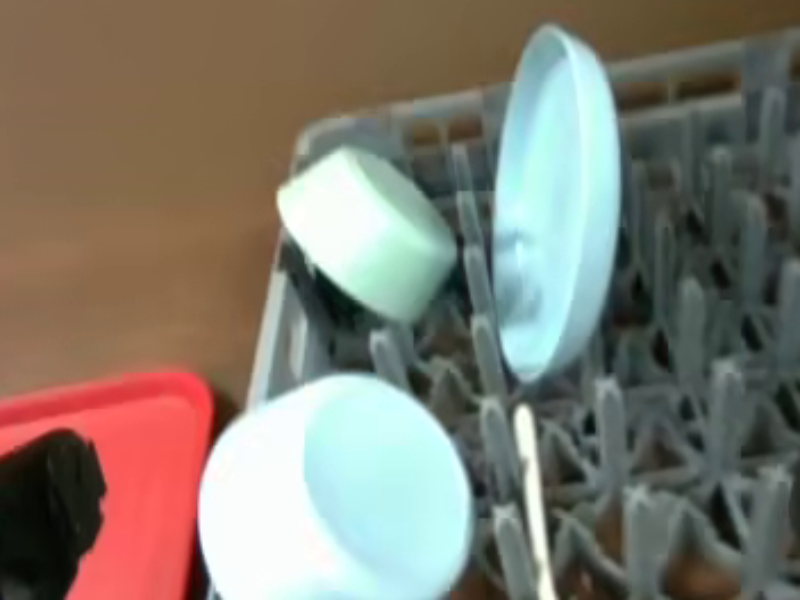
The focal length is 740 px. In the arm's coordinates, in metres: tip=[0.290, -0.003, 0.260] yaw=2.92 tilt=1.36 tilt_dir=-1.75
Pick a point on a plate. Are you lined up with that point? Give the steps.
Plate: at (553, 201)
Where the gripper would land if lowered vertically: below the picture
Offset right in the picture: about 0.030 m
Offset up in the picture: about 0.296 m
Picture right, in the arm's axes = (cos(yaw), sin(yaw)) = (cos(2.92), sin(2.92)) = (-0.976, 0.220)
Picture up, in the arm's axes = (-sin(yaw), cos(yaw)) = (-0.220, -0.976)
Move = offset right * picture right + offset up * picture up = 0.030 * (-0.976, 0.220) + 0.296 * (-0.220, -0.976) = (-0.094, -0.282) m
New position = tip + move = (0.290, -0.003) + (-0.094, -0.282) = (0.196, -0.285) m
Distance to move = sqrt((-0.094)^2 + (-0.282)^2) = 0.297 m
Lined up (within 0.02 m)? 0.297 >= 0.02, so no
